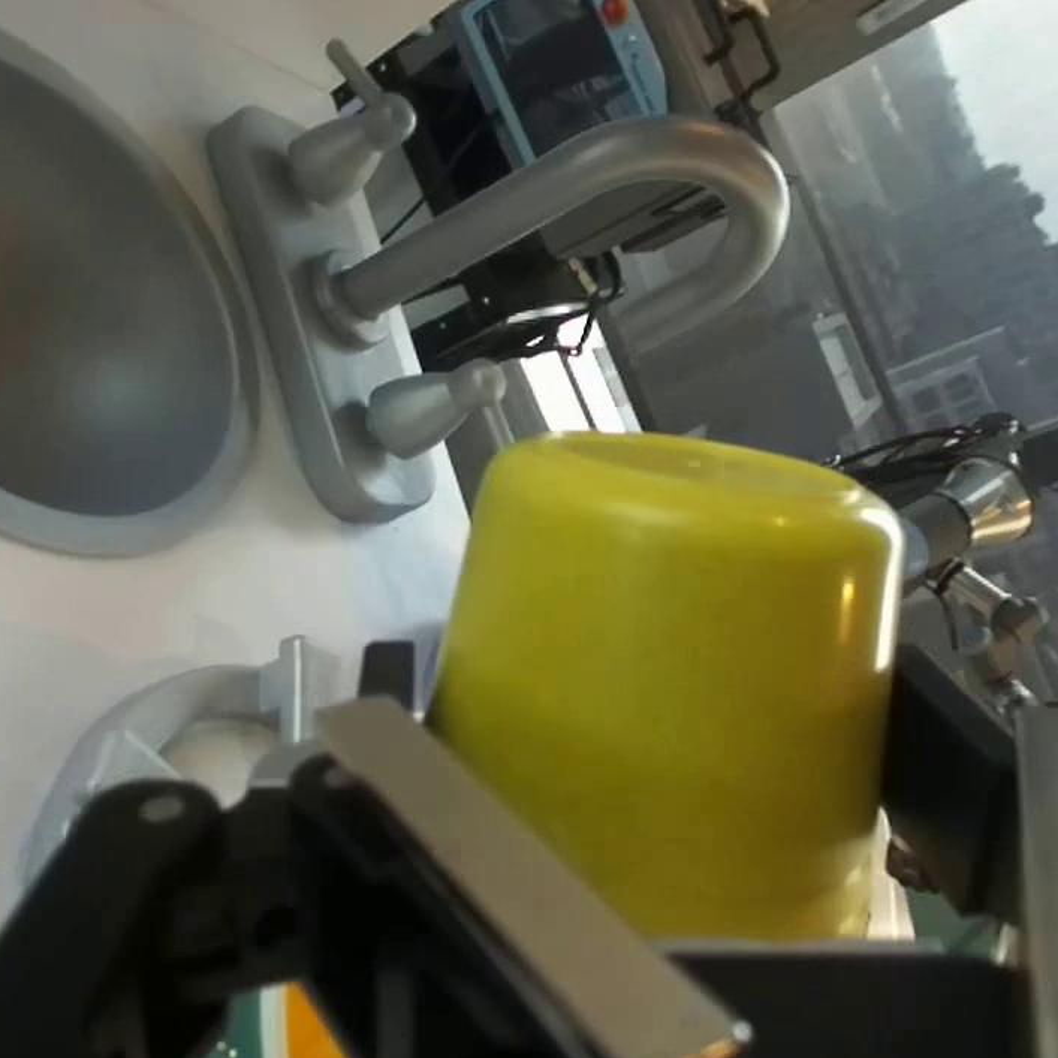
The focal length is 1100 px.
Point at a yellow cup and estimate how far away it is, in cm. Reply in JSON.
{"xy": [675, 672], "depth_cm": 12.0}
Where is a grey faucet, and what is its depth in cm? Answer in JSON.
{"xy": [557, 195], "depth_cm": 34.9}
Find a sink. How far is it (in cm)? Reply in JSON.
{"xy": [3, 285], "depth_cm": 30.9}
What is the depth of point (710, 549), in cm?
11.8
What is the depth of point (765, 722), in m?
0.12
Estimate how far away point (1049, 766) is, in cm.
11.8
